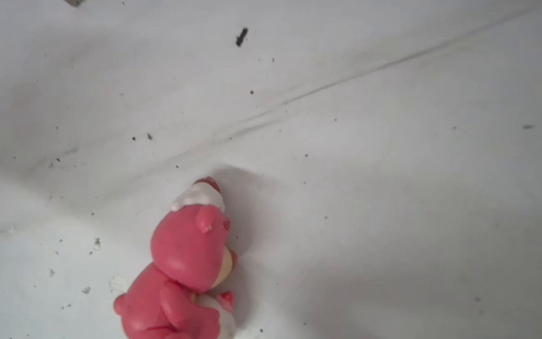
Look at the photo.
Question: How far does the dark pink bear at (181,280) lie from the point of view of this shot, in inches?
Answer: Its depth is about 4.1 inches.

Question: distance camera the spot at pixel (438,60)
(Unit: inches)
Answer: That's 4.8 inches.

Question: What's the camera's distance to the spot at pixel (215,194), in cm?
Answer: Close to 12.4 centimeters.

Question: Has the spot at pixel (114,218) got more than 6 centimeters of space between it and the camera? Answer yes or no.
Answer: yes

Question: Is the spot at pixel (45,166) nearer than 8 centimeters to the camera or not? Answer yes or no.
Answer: no

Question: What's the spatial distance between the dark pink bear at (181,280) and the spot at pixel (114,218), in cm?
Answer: Close to 7.3 centimeters.

